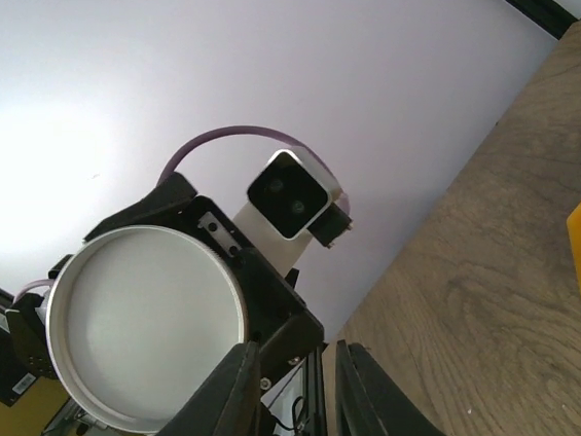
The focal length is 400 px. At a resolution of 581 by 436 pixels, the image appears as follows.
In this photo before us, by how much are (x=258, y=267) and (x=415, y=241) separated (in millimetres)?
513

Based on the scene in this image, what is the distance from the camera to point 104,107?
0.748 metres

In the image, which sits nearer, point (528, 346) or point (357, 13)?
point (528, 346)

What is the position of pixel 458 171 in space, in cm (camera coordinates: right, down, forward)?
(31.4, -8.8, 75.0)

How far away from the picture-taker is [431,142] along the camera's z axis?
74.0 centimetres

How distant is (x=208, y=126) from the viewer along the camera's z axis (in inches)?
29.53

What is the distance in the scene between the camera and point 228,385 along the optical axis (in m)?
0.071

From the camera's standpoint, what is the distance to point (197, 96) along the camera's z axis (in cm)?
73.8

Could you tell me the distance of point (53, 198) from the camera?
794 mm

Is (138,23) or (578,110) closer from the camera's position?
(578,110)

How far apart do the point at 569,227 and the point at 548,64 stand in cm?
48.0

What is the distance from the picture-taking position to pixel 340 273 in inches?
31.63

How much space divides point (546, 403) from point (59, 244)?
852mm

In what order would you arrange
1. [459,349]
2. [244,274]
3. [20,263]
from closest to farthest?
1. [244,274]
2. [459,349]
3. [20,263]

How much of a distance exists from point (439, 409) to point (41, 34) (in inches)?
33.92

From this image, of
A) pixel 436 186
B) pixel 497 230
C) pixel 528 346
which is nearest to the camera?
pixel 528 346

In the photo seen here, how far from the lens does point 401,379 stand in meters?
0.490

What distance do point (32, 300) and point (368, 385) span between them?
46.9 centimetres

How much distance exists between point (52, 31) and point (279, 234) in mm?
719

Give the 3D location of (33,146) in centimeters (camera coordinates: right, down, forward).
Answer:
(-49.7, -13.8, 76.9)

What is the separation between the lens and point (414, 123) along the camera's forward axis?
0.735 metres

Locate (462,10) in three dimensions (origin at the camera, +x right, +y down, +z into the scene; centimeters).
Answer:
(29.7, -35.8, 69.0)

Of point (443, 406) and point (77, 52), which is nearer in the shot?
point (443, 406)
